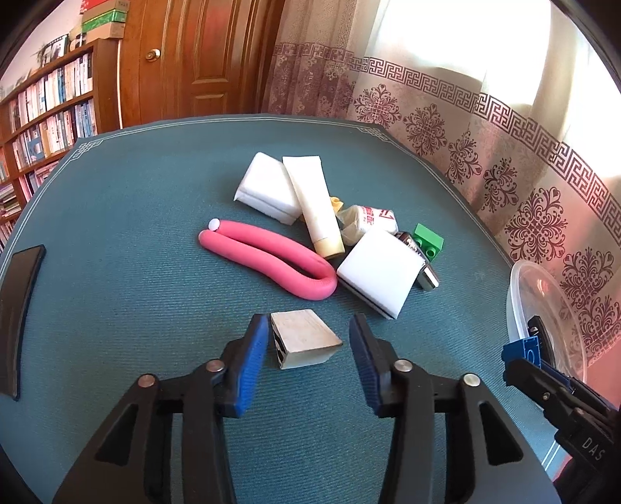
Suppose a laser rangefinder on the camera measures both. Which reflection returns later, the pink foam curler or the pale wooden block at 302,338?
the pink foam curler
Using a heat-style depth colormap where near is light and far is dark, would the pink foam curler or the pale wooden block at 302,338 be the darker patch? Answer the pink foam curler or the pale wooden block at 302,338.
the pink foam curler
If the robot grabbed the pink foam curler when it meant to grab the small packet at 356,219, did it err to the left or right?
left
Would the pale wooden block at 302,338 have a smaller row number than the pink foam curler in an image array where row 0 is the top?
no
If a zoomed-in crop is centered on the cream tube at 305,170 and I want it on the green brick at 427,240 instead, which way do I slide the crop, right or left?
right
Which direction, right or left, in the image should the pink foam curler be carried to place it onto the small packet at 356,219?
right
